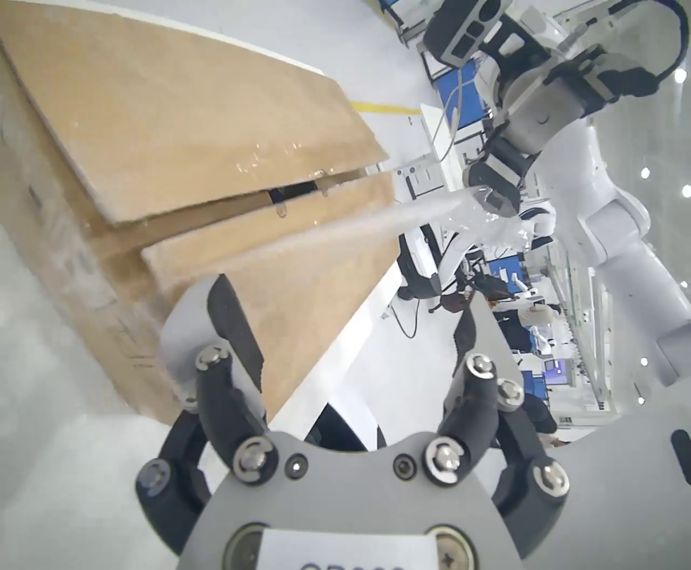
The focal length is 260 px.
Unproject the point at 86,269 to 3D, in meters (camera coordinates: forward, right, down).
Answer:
(0.114, -0.126, -0.007)

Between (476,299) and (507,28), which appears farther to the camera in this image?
(507,28)

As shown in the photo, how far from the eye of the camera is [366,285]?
0.933 feet

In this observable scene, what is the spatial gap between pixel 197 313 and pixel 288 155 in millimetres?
140

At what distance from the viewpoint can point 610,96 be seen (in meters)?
0.156

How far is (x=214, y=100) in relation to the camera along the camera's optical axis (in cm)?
14.7

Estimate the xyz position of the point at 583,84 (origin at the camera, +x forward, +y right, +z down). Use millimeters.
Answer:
(164, 164, -143)

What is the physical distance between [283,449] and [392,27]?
18.201ft

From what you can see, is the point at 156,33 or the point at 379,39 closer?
the point at 156,33

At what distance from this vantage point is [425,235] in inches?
81.52

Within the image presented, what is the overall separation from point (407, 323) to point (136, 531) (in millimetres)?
2273

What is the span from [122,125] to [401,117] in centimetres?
396.7

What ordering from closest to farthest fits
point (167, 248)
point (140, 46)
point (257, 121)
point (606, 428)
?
1. point (167, 248)
2. point (140, 46)
3. point (257, 121)
4. point (606, 428)

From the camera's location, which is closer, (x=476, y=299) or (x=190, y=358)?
(x=190, y=358)

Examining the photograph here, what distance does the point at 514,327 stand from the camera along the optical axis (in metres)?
3.910

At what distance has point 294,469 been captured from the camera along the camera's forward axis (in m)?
0.059

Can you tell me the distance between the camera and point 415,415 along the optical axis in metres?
2.149

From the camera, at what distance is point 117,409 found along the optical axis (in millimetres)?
212

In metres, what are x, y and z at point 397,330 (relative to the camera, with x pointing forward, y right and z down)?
(2.186, 0.380, 0.384)

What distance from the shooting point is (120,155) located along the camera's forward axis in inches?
3.74

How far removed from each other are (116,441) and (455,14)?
0.438 m

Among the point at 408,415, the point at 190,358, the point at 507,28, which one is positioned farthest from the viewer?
the point at 408,415

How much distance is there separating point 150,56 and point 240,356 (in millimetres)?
163
